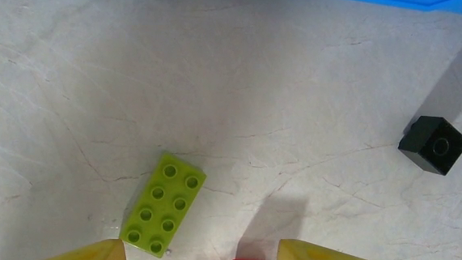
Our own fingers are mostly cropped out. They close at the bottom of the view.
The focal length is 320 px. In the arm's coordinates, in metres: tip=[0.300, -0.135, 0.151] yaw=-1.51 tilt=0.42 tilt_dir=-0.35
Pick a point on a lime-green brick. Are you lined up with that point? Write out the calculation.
Lime-green brick: pixel (162, 204)
Where the gripper would land: (168, 178)
Offset right in the image ≈ -0.004 m
Offset up in the image ≈ -0.017 m
Image right, in the arm's axes = (cos(yaw), sin(yaw)) = (cos(-1.51), sin(-1.51)) = (0.061, -0.998)
Image up, in the arm's axes = (-sin(yaw), cos(yaw)) = (0.998, 0.061)
Move = offset right · image right + offset up · image up = -0.004 · (0.061, -0.998) + (-0.017) · (0.998, 0.061) = (-0.017, 0.003) m
New position = tip + move = (0.300, -0.135) + (-0.017, 0.003) = (0.283, -0.132) m
Distance to move = √((-0.017)² + 0.003²) = 0.017 m
Lined up (within 0.02 m)? 0.017 < 0.02, so yes
